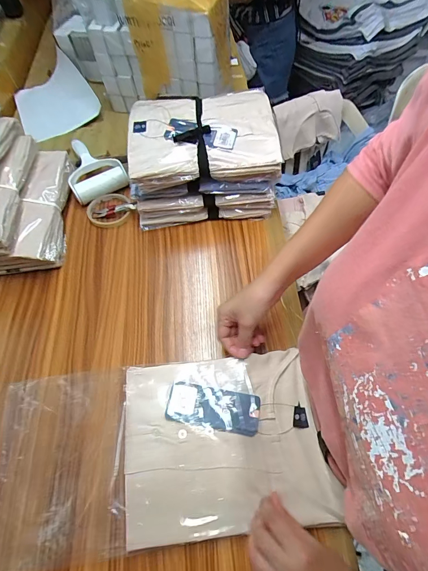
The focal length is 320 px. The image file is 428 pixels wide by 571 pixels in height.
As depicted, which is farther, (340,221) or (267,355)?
(267,355)

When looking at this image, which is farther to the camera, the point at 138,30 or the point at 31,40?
the point at 31,40

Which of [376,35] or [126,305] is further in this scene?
[376,35]

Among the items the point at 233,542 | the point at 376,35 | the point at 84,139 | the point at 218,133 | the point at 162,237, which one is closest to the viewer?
the point at 233,542

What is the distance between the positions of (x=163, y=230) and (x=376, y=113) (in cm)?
150.1

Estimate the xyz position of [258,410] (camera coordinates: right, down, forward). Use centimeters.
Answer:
(6.0, 16.7, 42.1)

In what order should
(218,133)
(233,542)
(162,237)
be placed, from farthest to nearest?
(162,237)
(218,133)
(233,542)

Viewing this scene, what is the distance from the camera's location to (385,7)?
4.363 ft

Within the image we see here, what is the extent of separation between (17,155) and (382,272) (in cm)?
65.3

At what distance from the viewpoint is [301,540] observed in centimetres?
32.6

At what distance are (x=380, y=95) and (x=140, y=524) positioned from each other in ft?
6.341

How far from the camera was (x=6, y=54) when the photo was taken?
2.833 ft

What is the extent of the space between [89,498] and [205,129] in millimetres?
571

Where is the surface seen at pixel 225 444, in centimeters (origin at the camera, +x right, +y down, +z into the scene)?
(1.5, 20.4, 40.4)

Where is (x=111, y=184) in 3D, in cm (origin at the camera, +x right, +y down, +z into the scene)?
(-21.3, -21.0, 65.6)

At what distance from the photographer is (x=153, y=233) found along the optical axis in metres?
0.610

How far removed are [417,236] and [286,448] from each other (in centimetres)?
32.0

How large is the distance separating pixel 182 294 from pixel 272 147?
11.41 inches

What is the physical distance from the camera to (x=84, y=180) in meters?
0.641

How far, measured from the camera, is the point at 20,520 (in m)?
0.389

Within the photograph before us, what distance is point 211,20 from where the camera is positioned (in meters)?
0.594

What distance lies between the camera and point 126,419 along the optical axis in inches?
16.70

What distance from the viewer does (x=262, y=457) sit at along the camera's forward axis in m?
0.399
